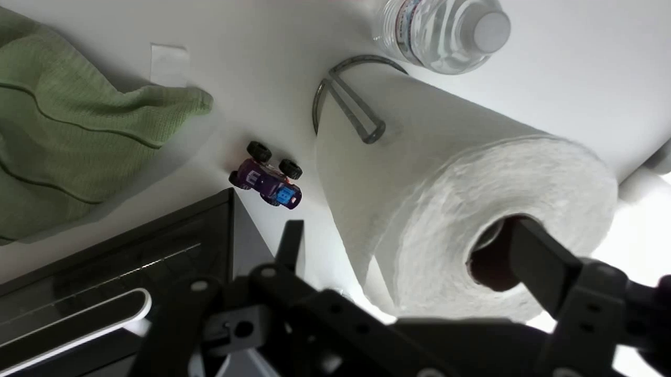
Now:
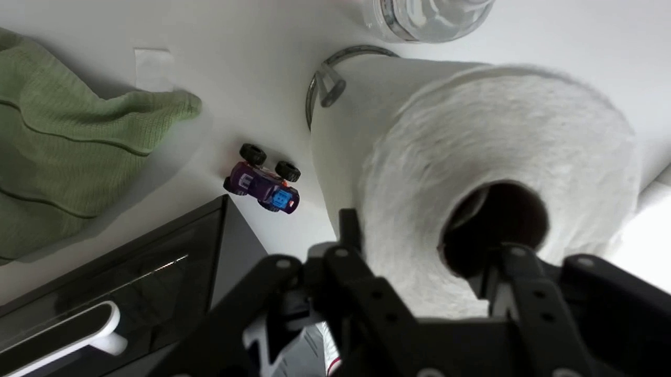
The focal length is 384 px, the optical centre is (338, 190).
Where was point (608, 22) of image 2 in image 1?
[586, 51]
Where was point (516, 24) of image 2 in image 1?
[507, 48]
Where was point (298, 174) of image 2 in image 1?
[300, 172]
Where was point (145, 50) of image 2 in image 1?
[162, 46]
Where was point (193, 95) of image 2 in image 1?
[206, 92]
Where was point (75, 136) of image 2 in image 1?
[89, 126]
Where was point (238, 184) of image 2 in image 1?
[246, 180]
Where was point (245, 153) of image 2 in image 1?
[252, 150]
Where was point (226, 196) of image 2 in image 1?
[232, 189]
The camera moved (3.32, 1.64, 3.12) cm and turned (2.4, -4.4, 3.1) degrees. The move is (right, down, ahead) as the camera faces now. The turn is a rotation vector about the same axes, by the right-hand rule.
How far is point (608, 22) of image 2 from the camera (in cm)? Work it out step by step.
In image 1: (586, 51)
Lens distortion: small
Without the rotation = (586, 51) rotated by (-2.4, 4.4, -3.1) degrees = (618, 48)
Shift in y = 48 - 22 = 26 px
Pixels from centre = 48 - 190 = -142 px
Depth = (focal length * move down - pixels from centre * move ahead) / shift = (384 * 1.64 - (-142) * 3.12) / 26 = (629.76 - (-443.04)) / 26 = 1072.8 / 26 = 41.3 cm
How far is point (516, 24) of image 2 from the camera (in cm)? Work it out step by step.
In image 1: (507, 48)
Lens distortion: small
Without the rotation = (507, 48) rotated by (-2.4, 4.4, -3.1) degrees = (533, 51)
Shift in y = 51 - 24 = 27 px
Pixels from centre = 51 - 190 = -139 px
Depth = (focal length * move down - pixels from centre * move ahead) / shift = (384 * 1.64 - (-139) * 3.12) / 27 = (629.76 - (-433.68)) / 27 = 1063.44 / 27 = 39.4 cm
